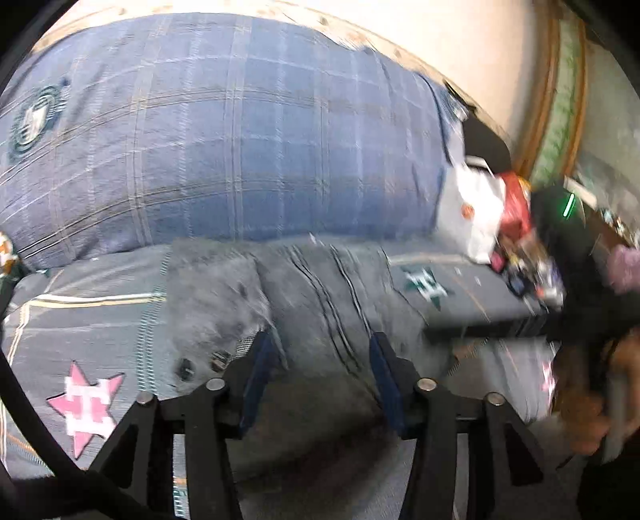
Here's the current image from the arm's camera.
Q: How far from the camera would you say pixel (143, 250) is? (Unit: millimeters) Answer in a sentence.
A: Looking through the camera, pixel (143, 250) is about 291 mm away.
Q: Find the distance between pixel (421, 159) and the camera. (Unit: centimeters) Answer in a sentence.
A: Along the camera's viewing axis, pixel (421, 159) is 48.8 cm out.
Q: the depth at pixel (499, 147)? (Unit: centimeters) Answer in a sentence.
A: The range from the camera to pixel (499, 147) is 75.7 cm.
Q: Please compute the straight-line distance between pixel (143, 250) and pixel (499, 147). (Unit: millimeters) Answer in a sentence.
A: The straight-line distance between pixel (143, 250) and pixel (499, 147) is 1272 mm.
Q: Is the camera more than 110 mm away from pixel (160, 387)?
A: yes
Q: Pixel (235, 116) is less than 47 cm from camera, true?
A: yes
